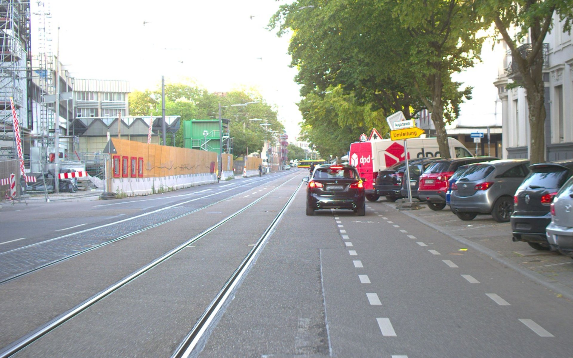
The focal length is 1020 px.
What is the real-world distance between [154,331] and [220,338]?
29.2 inches

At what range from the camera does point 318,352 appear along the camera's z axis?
8408mm

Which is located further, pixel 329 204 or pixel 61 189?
pixel 61 189

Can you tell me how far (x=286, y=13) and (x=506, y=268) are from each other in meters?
21.1

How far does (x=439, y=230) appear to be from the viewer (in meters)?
23.8

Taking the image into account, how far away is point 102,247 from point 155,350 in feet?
37.0

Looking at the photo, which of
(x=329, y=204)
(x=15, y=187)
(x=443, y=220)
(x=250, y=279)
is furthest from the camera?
(x=15, y=187)

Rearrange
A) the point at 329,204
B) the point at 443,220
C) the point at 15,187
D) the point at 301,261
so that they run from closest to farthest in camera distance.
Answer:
the point at 301,261 → the point at 443,220 → the point at 329,204 → the point at 15,187

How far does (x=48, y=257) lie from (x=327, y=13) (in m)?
17.2

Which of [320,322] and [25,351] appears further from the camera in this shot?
[320,322]

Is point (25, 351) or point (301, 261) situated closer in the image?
point (25, 351)

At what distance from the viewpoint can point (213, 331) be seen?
30.9 ft

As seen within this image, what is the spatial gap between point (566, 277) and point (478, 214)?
40.4ft

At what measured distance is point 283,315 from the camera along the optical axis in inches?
409

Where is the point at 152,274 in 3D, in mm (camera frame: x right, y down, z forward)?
(-1904, 1414, 14758)

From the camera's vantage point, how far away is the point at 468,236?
20.9 m

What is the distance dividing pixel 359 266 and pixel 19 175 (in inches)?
1477

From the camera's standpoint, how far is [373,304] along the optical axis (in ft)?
37.1

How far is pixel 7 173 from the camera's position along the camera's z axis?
49.8 meters

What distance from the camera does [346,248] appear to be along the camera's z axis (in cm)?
1873

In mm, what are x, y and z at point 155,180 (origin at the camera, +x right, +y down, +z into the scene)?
(-7564, 322, 60100)

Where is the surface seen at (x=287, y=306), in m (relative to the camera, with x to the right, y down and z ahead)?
(0.03, 1.42, 11.16)

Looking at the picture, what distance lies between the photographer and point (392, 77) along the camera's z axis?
40368mm
